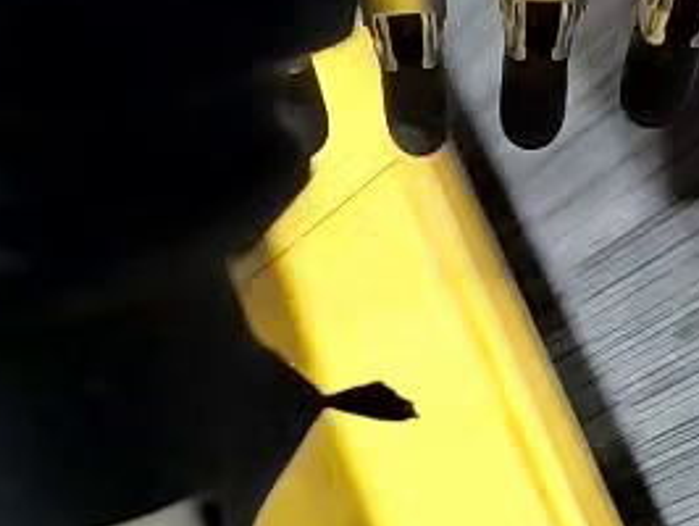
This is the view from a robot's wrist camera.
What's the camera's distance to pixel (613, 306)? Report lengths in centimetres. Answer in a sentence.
Pixel (613, 306) has a depth from the camera of 62.8 centimetres.
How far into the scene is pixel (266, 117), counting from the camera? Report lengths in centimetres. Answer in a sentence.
Seen from the camera, pixel (266, 117) lies at a depth of 6.3 centimetres.
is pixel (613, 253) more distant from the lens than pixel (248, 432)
Yes.
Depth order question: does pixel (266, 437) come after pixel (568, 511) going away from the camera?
No.
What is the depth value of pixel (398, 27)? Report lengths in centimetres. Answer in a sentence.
Relative to the camera, pixel (398, 27) sits at a depth of 14.3 centimetres.
